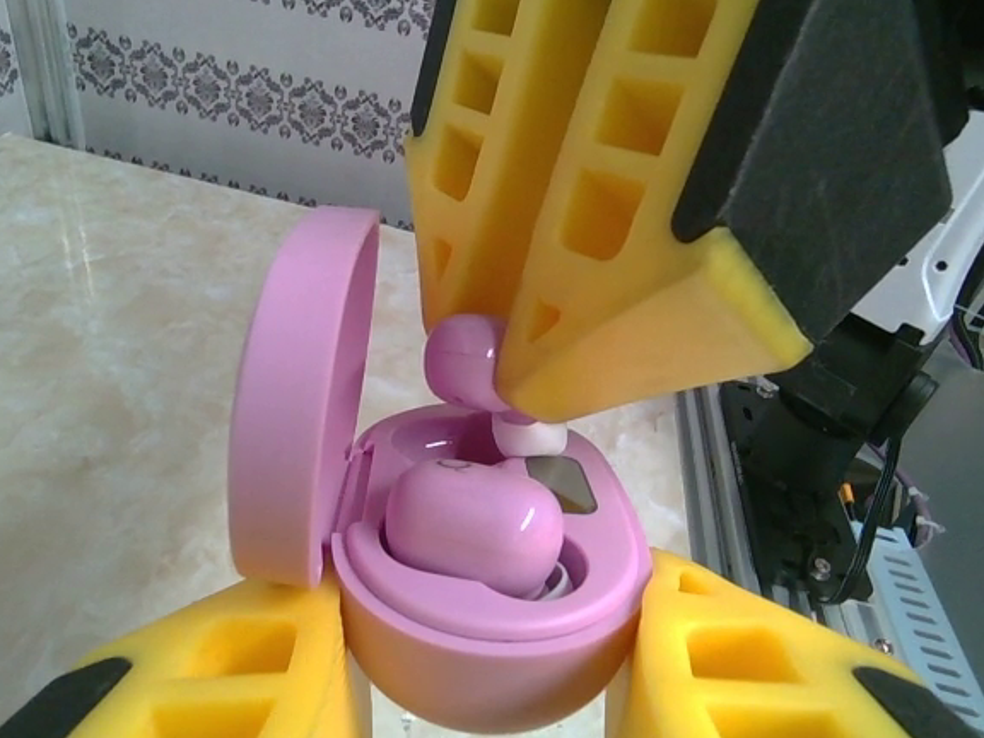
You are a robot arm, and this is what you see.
How much length does the seated earbud at (463, 520) have (metres)?
Answer:
Around 0.02 m
Would the seated earbud at (463, 520) go between two walls 0.03 m apart? Write 1 for yes and 0 for no.
Answer:
1
